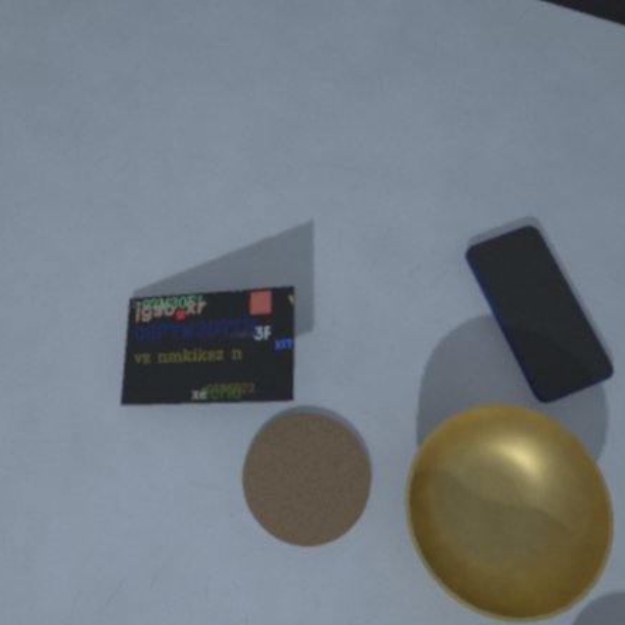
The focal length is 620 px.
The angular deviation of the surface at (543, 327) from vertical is 90 degrees.
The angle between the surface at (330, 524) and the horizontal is 0 degrees.
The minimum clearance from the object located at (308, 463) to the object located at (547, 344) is 144 millimeters.
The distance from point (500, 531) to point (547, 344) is 152 millimeters.
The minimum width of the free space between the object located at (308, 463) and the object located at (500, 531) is 34 millimeters.
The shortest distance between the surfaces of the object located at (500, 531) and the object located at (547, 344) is 37 millimeters.
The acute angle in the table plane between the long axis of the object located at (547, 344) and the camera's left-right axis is 68 degrees.
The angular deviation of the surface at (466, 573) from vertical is 43 degrees.
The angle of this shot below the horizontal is 74 degrees.
